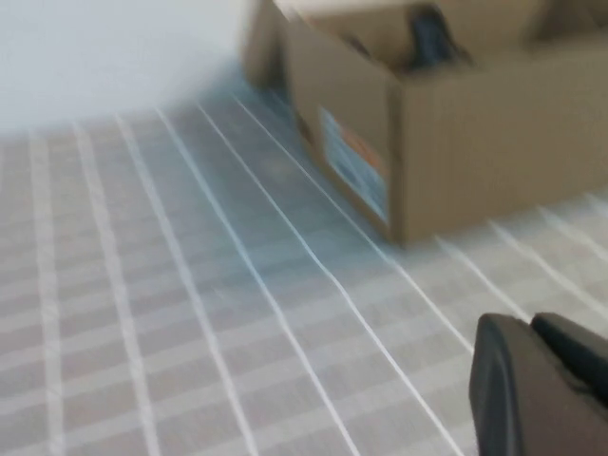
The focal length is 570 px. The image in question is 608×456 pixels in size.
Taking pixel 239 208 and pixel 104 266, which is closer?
pixel 104 266

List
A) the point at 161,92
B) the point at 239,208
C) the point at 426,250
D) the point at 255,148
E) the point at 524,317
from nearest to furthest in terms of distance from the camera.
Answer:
the point at 524,317, the point at 426,250, the point at 239,208, the point at 255,148, the point at 161,92

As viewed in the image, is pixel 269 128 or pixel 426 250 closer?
pixel 426 250

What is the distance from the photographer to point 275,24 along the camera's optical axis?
594 millimetres

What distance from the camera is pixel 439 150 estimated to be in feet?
1.34

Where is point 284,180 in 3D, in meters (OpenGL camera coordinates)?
(-0.015, 0.057, -0.535)

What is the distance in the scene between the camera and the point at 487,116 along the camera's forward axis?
410 millimetres

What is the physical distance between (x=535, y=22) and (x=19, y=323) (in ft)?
1.89

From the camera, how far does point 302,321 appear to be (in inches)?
14.81

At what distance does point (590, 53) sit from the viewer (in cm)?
41.4

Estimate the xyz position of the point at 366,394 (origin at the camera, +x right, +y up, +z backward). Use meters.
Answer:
(0.037, -0.087, -0.324)

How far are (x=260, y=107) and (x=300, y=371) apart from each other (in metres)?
0.42

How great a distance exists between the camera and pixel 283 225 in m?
0.47

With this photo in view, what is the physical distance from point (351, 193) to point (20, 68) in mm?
400

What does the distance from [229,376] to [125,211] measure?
22.5 centimetres

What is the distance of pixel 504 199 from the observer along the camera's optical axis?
456 mm

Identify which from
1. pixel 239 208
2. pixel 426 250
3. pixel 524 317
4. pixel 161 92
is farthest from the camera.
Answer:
pixel 161 92

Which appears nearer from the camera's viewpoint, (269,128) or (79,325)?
(79,325)

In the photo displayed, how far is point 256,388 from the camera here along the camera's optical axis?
33.2cm

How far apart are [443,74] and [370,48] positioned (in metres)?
0.20

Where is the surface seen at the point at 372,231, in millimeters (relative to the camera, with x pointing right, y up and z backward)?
(57, 8, -457)

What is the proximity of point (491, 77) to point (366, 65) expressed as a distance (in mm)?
85

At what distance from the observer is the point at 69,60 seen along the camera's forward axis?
0.64 metres
